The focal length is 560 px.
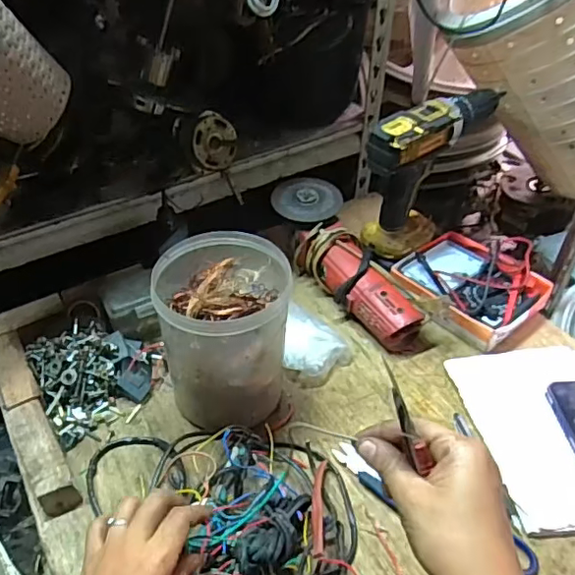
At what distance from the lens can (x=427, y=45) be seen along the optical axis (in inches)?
35.27

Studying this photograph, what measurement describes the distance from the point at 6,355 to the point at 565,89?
76.5cm

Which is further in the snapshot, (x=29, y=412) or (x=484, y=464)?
(x=29, y=412)

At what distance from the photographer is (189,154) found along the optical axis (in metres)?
0.807

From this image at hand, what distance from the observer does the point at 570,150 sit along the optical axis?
0.830 meters

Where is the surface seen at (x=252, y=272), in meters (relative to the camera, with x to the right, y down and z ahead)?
(-0.039, -0.014, 0.590)

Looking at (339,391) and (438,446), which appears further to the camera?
(339,391)

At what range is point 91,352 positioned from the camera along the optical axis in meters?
0.637

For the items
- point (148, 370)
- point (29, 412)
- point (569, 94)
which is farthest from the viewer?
point (569, 94)

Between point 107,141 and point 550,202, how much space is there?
727mm

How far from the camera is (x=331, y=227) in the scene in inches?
30.48

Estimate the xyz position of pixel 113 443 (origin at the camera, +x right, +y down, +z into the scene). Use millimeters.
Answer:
(-194, 174, 596)

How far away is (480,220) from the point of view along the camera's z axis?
118.6cm

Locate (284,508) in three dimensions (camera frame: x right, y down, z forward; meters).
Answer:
(-0.004, 0.207, 0.513)

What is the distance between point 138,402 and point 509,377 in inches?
16.84

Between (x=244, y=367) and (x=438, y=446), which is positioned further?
(x=244, y=367)

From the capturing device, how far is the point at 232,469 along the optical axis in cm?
52.3

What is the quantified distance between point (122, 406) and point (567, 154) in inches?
27.04

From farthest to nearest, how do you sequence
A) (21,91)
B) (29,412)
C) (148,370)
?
(148,370), (29,412), (21,91)

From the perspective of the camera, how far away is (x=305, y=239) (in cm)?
77.6

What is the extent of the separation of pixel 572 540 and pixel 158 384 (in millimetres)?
454

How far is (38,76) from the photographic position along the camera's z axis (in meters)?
0.521

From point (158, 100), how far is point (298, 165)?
0.241 m
